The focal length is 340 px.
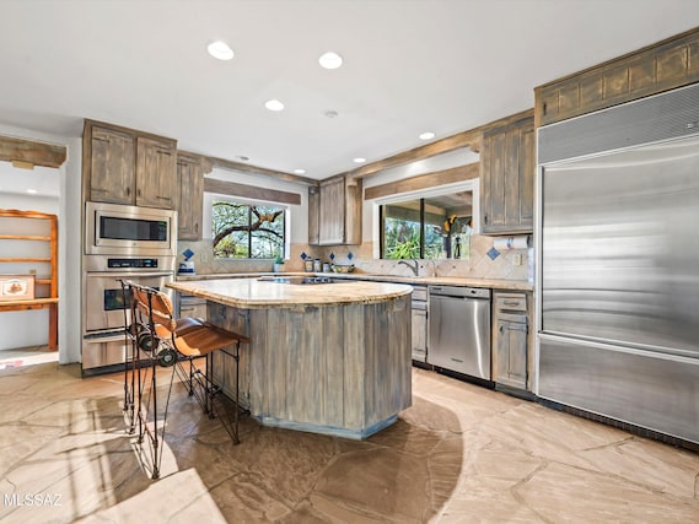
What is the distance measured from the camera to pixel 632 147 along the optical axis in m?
2.28

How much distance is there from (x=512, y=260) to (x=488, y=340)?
98 centimetres

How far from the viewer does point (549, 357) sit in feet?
8.69

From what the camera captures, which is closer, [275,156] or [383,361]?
[383,361]

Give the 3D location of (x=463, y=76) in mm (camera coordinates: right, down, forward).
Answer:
(836, -1358, 2530)

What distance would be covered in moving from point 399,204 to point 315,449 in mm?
3636

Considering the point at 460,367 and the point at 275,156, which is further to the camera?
the point at 275,156

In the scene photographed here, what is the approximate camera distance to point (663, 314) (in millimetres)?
2156

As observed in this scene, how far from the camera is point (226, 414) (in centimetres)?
249

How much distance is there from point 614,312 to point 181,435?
298 cm

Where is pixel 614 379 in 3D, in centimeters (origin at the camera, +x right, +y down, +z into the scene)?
(179, 80, 234)

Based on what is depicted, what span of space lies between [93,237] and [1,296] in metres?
3.05

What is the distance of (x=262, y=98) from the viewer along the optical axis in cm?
286

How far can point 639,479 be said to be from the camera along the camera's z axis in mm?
1818

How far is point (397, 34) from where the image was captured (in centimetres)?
206

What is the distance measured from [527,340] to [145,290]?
2816mm

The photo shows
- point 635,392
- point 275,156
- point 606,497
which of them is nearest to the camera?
point 606,497

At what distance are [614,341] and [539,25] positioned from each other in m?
2.05

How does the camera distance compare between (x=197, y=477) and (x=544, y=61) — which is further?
(x=544, y=61)

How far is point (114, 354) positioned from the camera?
3.51 meters

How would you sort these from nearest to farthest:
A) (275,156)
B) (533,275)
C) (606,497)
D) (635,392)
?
(606,497), (635,392), (533,275), (275,156)

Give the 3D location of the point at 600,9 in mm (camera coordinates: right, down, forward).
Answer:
(1343, -1356, 1856)

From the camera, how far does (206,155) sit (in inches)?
175
